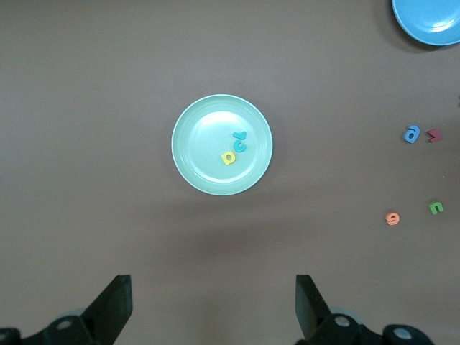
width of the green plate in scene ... 19.8 cm
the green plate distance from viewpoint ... 56.5 cm
